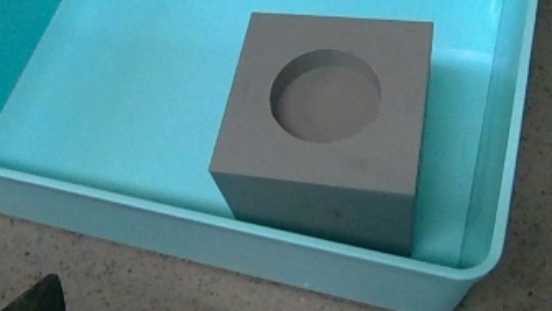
If a spotlight crossed the photo starting at the right edge, would it light the blue box at column 45, row 79 before or after lighting the centre?
Answer:
after
Would the blue box at column 45, row 79 be left of centre in a horizontally flipped copy of this image?
Answer:
no
